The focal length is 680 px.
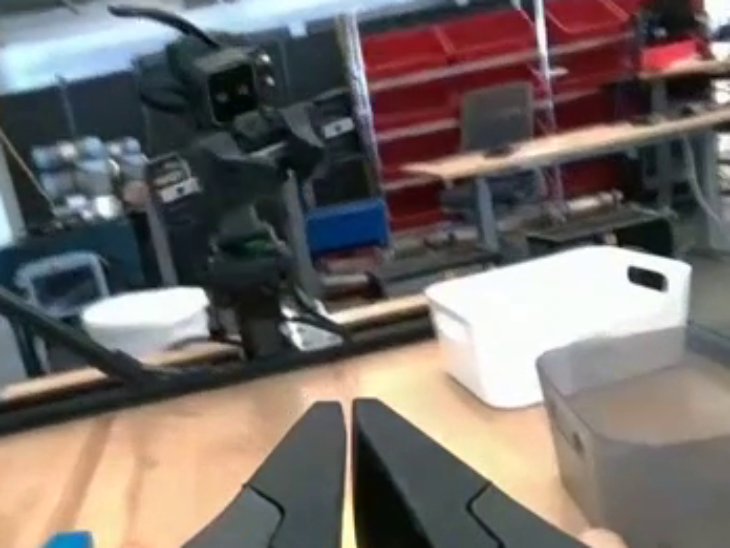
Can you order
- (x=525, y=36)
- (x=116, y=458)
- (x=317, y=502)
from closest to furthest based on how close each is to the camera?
(x=317, y=502)
(x=116, y=458)
(x=525, y=36)

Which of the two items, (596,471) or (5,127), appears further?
(5,127)

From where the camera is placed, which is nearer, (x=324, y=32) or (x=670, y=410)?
(x=670, y=410)

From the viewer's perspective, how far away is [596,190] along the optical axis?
157.56 inches

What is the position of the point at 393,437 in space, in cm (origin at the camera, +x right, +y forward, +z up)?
(0.3, 8.9, -2.1)

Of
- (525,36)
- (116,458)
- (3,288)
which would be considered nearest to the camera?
(116,458)

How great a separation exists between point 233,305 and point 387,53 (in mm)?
3515

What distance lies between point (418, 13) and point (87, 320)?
295.8cm

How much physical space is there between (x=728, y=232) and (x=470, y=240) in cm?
138.7

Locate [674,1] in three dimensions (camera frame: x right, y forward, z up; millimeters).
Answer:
(1690, 4067, 1505)

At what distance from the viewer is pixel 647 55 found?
3994 mm

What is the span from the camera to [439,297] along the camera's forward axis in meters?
0.642

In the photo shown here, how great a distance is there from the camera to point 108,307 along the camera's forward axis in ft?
7.456

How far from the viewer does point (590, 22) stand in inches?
161.13

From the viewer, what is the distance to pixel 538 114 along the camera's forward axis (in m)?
4.055

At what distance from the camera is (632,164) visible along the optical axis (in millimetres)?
3997

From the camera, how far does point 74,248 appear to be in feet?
8.574

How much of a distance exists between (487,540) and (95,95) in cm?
422.8

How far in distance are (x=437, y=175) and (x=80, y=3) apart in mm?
2607

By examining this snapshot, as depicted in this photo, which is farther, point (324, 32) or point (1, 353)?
point (324, 32)

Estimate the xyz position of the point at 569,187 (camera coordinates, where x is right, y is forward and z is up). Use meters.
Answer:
(1.119, 3.985, 0.474)

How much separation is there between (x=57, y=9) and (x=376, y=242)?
99.78 inches

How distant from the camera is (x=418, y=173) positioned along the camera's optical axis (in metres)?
3.616
